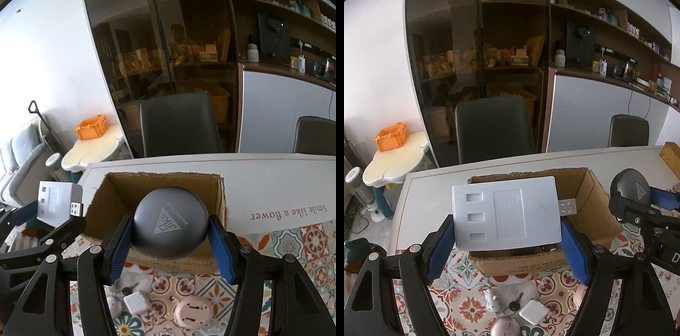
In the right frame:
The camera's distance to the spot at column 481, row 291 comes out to 0.24 meters.
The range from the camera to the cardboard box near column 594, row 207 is 0.27 meters.
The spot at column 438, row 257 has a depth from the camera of 0.07 meters.
